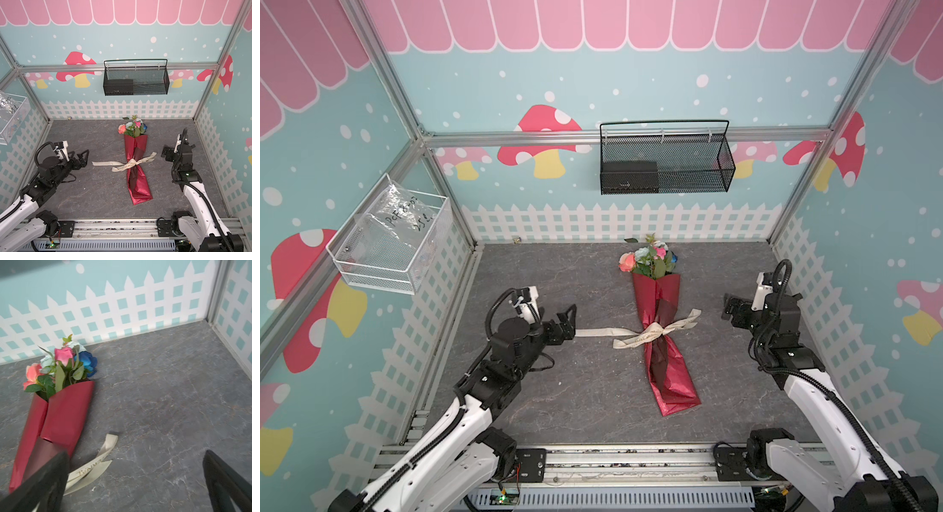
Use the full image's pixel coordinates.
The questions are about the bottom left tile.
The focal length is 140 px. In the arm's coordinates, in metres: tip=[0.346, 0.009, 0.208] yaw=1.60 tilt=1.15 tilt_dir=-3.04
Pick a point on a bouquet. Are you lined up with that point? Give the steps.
Bouquet: at (66, 413)
Going straight down, the gripper lands at: (152, 486)
Gap right in the image ~ -0.163 m
Gap up in the image ~ 0.116 m
Image right, in the arm's axes = (cos(yaw), sin(yaw)) = (cos(1.60), sin(1.60)) = (-0.029, 1.000)
Image up, in the arm's axes = (-sin(yaw), cos(yaw)) = (-1.000, -0.029)
Move = gap right * image right + gap up * image up = -0.163 * (-0.029, 1.000) + 0.116 * (-1.000, -0.029) = (-0.111, -0.166) m
Target = tip + move = (0.346, 0.009) + (-0.111, -0.166) = (0.235, -0.157) m
Length of the move = sqrt((-0.111)**2 + (-0.166)**2) = 0.200 m
Lined up (within 0.02 m)? 0.200 >= 0.02, so no
